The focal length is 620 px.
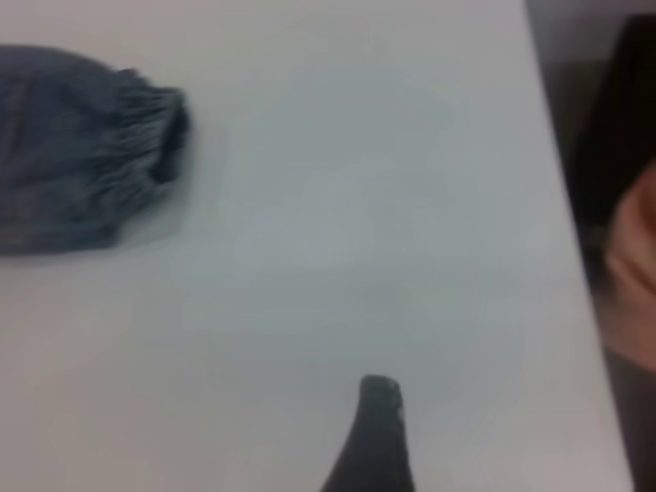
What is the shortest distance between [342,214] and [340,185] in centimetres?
3.1

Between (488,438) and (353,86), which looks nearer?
(488,438)

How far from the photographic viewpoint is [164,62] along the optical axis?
621 millimetres

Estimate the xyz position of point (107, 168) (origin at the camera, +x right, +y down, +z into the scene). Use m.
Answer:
(-0.163, -0.063, 0.475)

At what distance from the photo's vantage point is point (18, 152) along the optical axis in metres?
0.52

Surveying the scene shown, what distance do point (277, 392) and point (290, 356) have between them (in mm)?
28

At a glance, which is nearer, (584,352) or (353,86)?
(584,352)

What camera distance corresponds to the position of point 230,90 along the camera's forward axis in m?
0.59

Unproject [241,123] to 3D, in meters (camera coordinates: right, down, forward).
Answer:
(-0.074, -0.117, 0.571)

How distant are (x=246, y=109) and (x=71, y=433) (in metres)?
0.32

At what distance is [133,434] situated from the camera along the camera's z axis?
1.361 ft

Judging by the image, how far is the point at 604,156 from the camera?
89.7 centimetres

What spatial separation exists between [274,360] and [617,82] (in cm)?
63.5

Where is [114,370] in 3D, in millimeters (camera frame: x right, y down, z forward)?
(-146, 83, 439)

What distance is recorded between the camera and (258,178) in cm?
53.4

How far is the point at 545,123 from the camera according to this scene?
0.56 m

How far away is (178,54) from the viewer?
62.6 cm

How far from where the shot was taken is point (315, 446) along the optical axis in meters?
0.41

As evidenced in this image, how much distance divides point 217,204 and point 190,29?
0.23 m

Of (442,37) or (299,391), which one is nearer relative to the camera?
(299,391)

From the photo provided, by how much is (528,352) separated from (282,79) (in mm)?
340
